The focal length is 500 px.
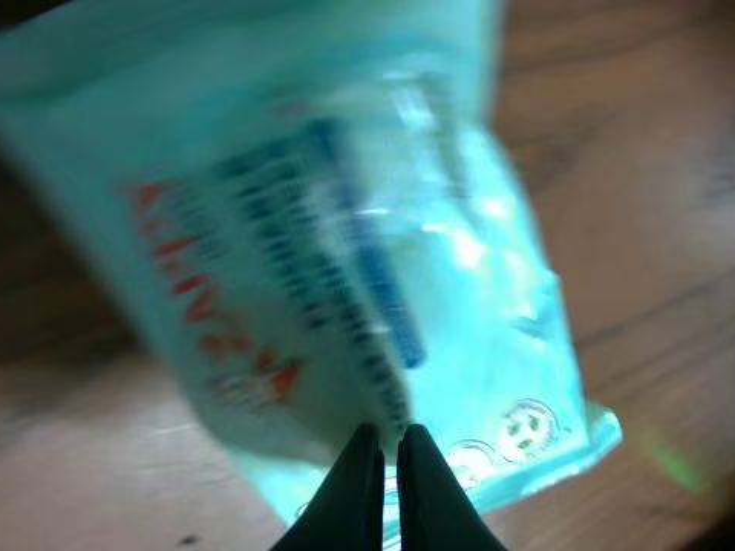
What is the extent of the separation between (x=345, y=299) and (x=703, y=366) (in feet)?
0.476

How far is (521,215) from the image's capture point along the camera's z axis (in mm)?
117

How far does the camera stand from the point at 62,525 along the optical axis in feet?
0.354

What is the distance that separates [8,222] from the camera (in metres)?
0.087

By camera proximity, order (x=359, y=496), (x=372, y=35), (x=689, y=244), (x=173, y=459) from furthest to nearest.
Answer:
(x=689, y=244)
(x=173, y=459)
(x=372, y=35)
(x=359, y=496)

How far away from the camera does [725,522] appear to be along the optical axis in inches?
8.28

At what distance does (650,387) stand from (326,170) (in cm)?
13.7

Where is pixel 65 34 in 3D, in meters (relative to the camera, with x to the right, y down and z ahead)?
(-0.047, -0.037, 0.078)

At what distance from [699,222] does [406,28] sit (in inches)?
4.35

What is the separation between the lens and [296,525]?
61 millimetres

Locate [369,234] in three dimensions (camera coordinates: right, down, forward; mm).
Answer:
(1, -8, 95)

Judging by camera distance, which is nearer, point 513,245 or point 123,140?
point 123,140

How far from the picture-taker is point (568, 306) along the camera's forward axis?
0.138 meters

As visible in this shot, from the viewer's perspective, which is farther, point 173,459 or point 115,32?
point 173,459

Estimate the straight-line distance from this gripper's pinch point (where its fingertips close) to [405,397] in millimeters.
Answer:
13

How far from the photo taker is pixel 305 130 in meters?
0.088

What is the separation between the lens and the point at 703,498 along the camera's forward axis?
0.198 meters

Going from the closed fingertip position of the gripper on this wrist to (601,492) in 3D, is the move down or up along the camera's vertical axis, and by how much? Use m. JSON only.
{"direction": "down", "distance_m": 0.043}

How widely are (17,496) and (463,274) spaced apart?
102 millimetres

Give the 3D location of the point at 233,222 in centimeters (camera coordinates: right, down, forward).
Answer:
(-2.4, -0.9, 9.0)

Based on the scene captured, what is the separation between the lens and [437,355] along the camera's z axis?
107 mm

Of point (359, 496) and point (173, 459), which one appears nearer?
point (359, 496)

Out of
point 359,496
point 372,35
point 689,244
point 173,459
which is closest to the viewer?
point 359,496

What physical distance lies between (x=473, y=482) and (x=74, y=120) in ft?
0.370

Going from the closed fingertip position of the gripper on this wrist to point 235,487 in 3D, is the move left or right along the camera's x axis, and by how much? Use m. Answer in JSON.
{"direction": "left", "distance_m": 0.034}

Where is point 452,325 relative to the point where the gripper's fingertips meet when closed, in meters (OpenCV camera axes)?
(0.016, -0.023, 0.012)
